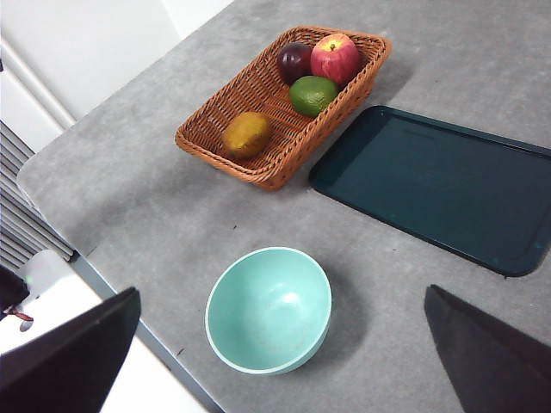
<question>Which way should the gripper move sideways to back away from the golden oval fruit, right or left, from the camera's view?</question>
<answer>Right</answer>
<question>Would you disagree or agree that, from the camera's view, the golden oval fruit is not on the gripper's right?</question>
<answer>Agree</answer>
